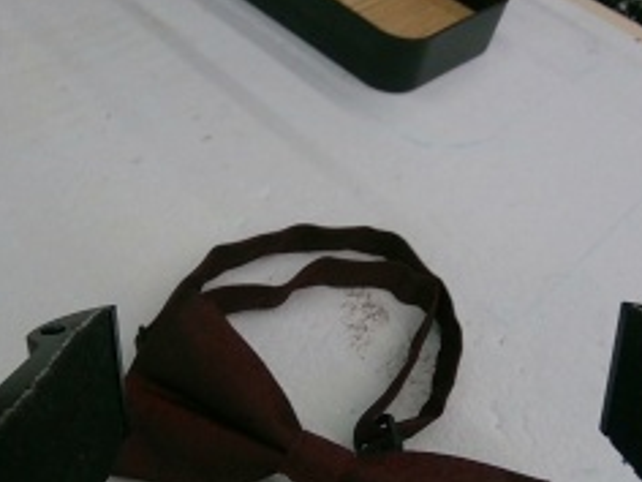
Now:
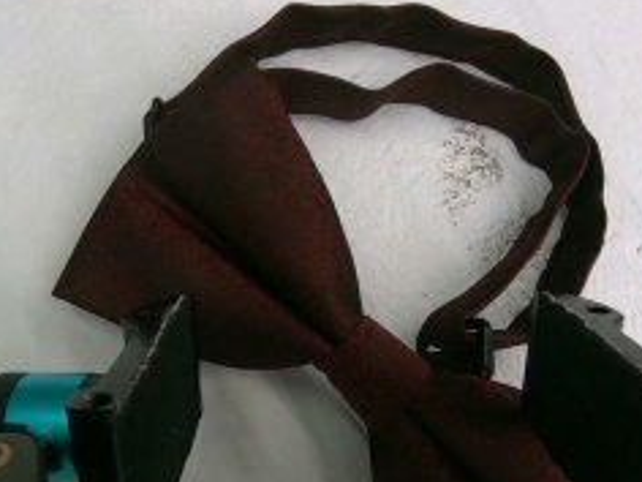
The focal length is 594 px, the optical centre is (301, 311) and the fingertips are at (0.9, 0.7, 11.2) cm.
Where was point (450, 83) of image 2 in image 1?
[333, 267]
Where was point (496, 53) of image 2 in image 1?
[361, 239]
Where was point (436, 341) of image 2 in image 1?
[366, 440]
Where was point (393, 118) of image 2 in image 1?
[303, 298]
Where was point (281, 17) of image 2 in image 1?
[211, 256]
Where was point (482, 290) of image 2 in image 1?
[386, 396]
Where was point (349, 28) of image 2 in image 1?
[259, 248]
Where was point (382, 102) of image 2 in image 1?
[291, 290]
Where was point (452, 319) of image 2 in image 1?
[370, 421]
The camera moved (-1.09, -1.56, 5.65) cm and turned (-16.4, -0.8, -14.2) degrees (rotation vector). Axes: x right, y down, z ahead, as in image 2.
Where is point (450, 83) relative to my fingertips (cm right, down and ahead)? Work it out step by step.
In image 1: (333, 267)
Lens distortion: small
Without the rotation = (333, 267) rotated by (16.4, 0.8, 14.2) degrees = (376, 100)
Disparity in x = 376 − 450 = -74 px
Pixels from centre = 376 − 301 = 75 px
Depth = (focal length × move right − pixels from centre × move ahead) / disparity = (594 × (-1.09) − 75 × 5.65) / (-74) = (-647.46 − 423.75) / (-74) = -1071.21 / (-74) = 14.5 cm
Right of the camera = (x − centre x) × depth / focal length = (450 − 301) × 14.5 / 594 = 3.6 cm
Down from the camera = (y − centre y) × depth / focal length = (83 − 311) × 14.5 / 594 = -5.6 cm
From the fingertips = (right, down, depth) − fingertips = (3.6, -5.6, 14.5) − (0.9, 0.7, 11.2) = (2.7, -6.3, 3.3) cm
Would closing now pinch that exact spot? no
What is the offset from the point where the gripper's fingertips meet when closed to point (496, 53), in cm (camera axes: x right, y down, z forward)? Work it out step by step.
In image 1: (361, 239)
Lens distortion: small
Without the rotation = (361, 239) rotated by (16.4, 0.8, 14.2) degrees = (414, 77)
Disparity in x = 414 − 496 = -82 px
Pixels from centre = 414 − 301 = 113 px
Depth = (focal length × move right − pixels from centre × move ahead) / disparity = (594 × (-1.09) − 113 × 5.65) / (-82) = (-647.46 − 638.45) / (-82) = -1285.91 / (-82) = 15.7 cm
Right of the camera = (x − centre x) × depth / focal length = (496 − 301) × 15.7 / 594 = 5.2 cm
Down from the camera = (y − centre y) × depth / focal length = (53 − 311) × 15.7 / 594 = -6.8 cm
From the fingertips = (right, down, depth) − fingertips = (5.2, -6.8, 15.7) − (0.9, 0.7, 11.2) = (4.3, -7.5, 4.5) cm
Would closing now pinch that exact spot? no
